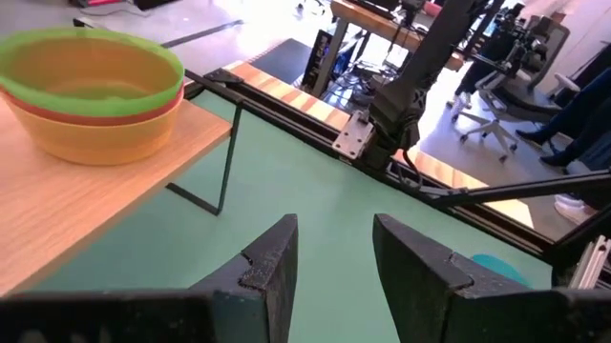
Q: Moving forward 10 cm along where it's aimed, does the hand stay short of the yellow bowl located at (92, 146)?
A. Yes
B. No
A: A
Q: to reach the yellow bowl do the jaws go right?
A. No
B. Yes
A: A
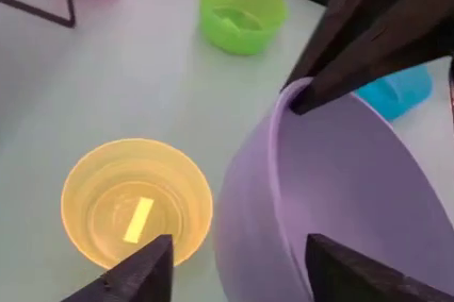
Q: Moving forward 36 cm along where it's aimed, does the hand stay short of the yellow bowl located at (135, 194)?
A. Yes
B. No
A: B
Q: to reach the yellow bowl do the jaws go right?
A. Yes
B. No
A: B
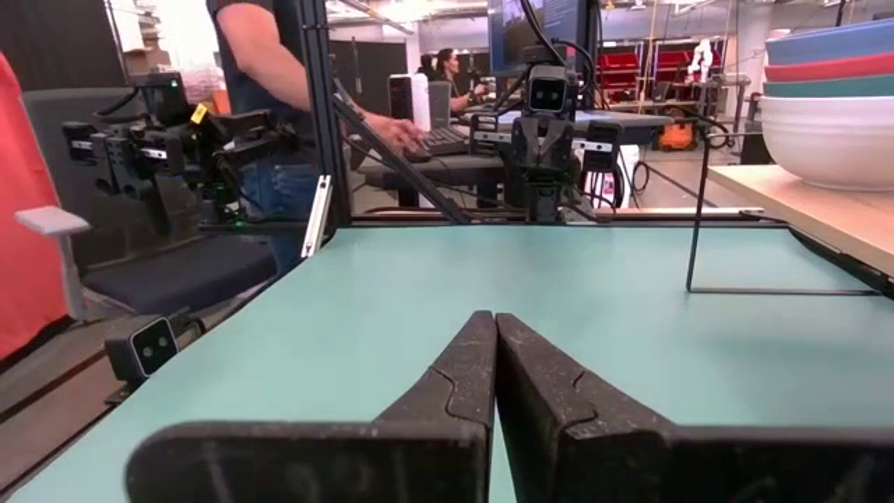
Q: Moving forward 50 cm along where it's aimed, does the hand stay short of the pink bowl located at (868, 64)?
A. No
B. Yes
A: A
Q: to reach the pink bowl located at (868, 64) do the jaws go right?
A. No
B. Yes
A: B
